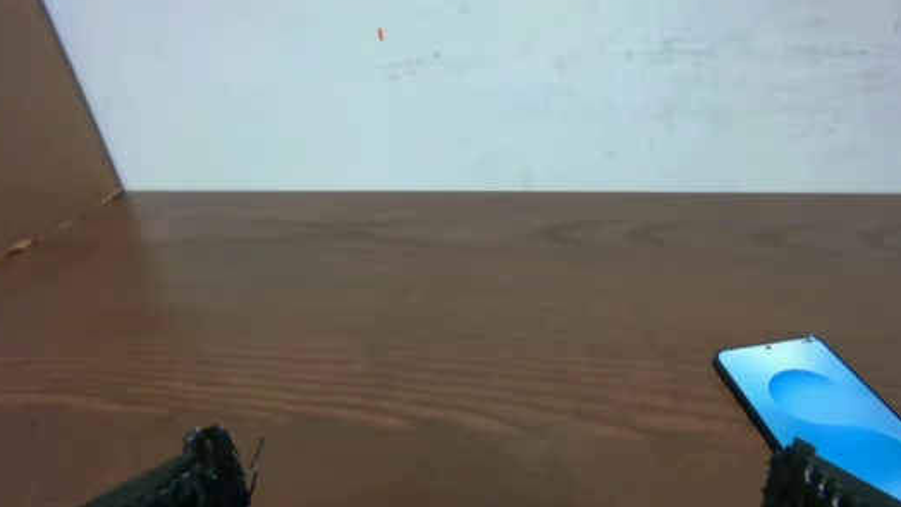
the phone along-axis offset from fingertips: 184 mm
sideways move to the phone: Right: 173 mm
